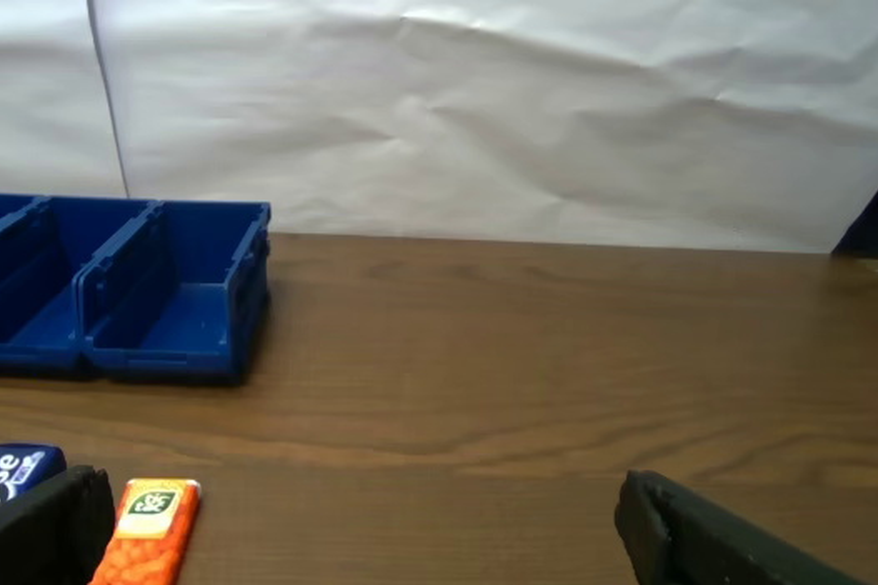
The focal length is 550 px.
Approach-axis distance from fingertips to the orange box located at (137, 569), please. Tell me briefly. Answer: 8 cm forward.
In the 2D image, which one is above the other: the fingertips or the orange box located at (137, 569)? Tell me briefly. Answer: In the 2D image, the fingertips are above the orange box located at (137, 569).
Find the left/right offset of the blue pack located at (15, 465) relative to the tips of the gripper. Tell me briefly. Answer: 19 cm to the left, roughly.
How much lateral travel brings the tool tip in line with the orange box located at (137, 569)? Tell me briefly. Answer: Estimate: 11 cm to the left.
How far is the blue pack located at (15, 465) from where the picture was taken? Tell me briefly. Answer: About 28 cm.
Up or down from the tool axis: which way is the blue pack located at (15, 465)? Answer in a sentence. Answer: It's down in the gripper's frame.
